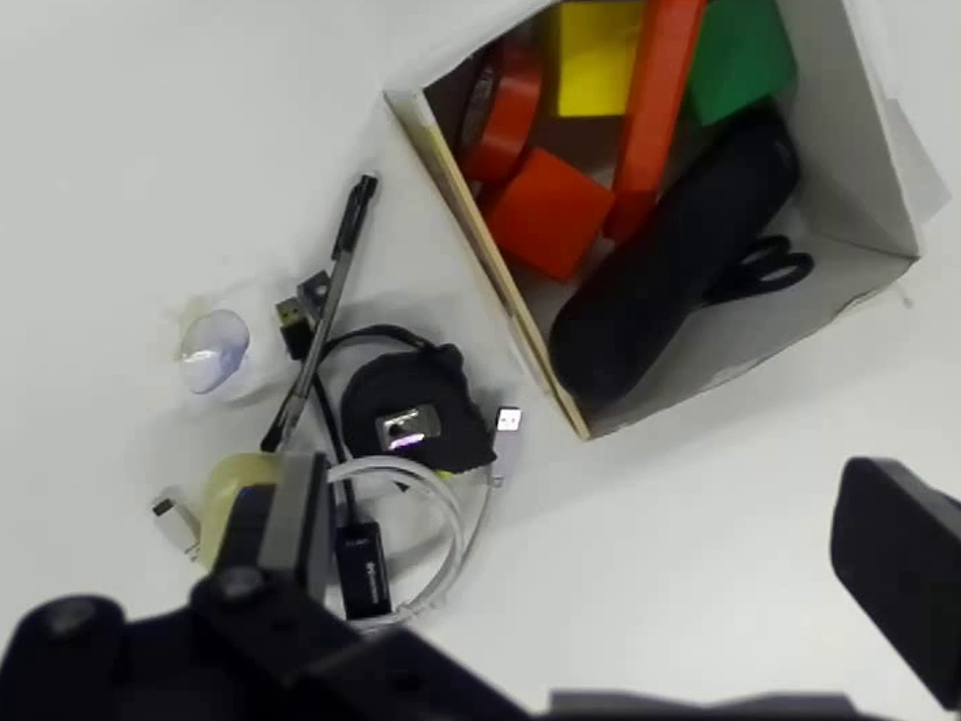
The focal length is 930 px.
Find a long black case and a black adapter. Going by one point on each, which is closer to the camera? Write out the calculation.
Long black case: pixel (679, 261), depth ≈ 42.7 cm
Black adapter: pixel (363, 573), depth ≈ 52.2 cm
Comparison: 42.7 < 52.2
Closer to the camera: long black case
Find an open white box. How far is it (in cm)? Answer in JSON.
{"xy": [863, 157], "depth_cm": 42.5}
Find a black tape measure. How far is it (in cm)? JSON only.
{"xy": [374, 397], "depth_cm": 47.9}
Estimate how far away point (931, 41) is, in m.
0.486
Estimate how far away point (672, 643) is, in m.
0.580
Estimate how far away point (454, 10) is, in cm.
45.7
